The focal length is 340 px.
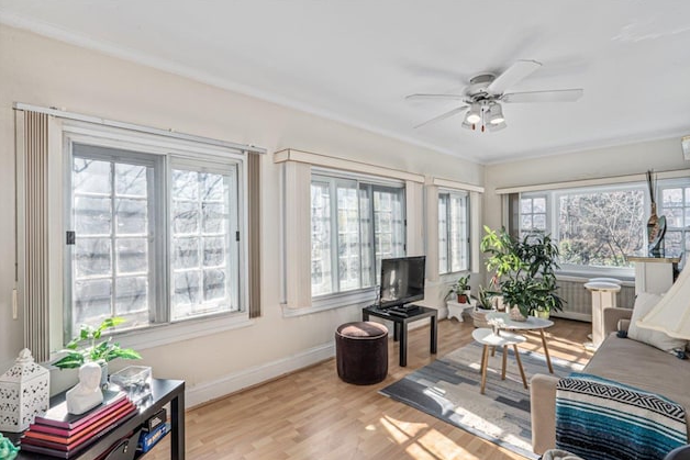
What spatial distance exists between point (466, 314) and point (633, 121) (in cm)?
310

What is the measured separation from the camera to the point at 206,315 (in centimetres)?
266

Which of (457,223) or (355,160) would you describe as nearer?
(355,160)

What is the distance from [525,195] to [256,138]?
451cm

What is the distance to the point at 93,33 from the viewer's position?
81.7 inches

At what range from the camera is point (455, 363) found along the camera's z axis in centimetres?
338

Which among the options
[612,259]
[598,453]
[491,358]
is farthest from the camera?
[612,259]

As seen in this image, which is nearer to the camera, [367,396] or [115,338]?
[115,338]

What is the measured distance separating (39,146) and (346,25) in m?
1.88

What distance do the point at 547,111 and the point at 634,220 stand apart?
2458 mm

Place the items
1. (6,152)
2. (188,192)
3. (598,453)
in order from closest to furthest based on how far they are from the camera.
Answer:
(598,453)
(6,152)
(188,192)

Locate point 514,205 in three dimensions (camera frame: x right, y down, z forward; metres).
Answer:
(2.79, -0.40, 5.60)

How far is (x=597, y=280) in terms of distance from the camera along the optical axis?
14.2ft

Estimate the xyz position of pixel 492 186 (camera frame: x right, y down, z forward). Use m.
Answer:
(2.55, -0.76, 5.88)

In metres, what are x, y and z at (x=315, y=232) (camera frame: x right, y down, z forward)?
(-0.30, 0.02, 3.52)

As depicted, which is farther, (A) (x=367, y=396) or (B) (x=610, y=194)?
(B) (x=610, y=194)

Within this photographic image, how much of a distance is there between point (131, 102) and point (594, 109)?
4.08 metres

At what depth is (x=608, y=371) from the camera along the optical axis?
87.3 inches

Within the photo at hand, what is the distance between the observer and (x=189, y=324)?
2.56 metres

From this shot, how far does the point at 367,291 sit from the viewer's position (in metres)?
3.95

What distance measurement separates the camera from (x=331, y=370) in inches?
128

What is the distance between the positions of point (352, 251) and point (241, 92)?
1.97 meters

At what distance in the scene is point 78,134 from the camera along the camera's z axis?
2126 mm
